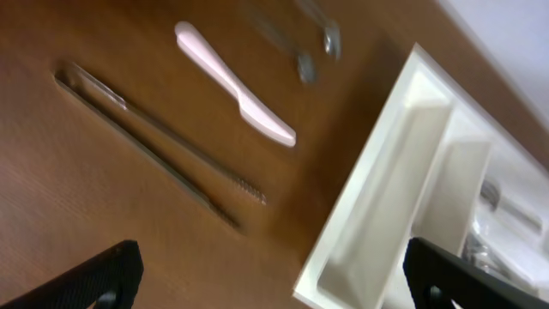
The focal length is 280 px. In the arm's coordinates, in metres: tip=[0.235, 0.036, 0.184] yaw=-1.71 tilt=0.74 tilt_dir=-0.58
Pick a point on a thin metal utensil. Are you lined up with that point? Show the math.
Thin metal utensil: at (60, 74)
Going straight down, the gripper lands at: (201, 225)
Error right in the picture ≈ -0.136 m
Error up in the picture ≈ 0.137 m
Picture right, in the arm's axes = (cos(yaw), sin(yaw)) = (cos(-1.71), sin(-1.71)) = (-0.139, -0.990)
Picture up, in the arm's axes = (-sin(yaw), cos(yaw)) = (0.990, -0.139)
Move = error right × picture right + error up × picture up = -0.136 × (-0.139, -0.990) + 0.137 × (0.990, -0.139) = (0.155, 0.116) m
Target = tip + move = (0.235, 0.036) + (0.155, 0.116) = (0.390, 0.152) m
Distance to move = √(0.155² + 0.116²) = 0.194 m
Lined up (within 0.02 m)? 0.194 ≥ 0.02, so no
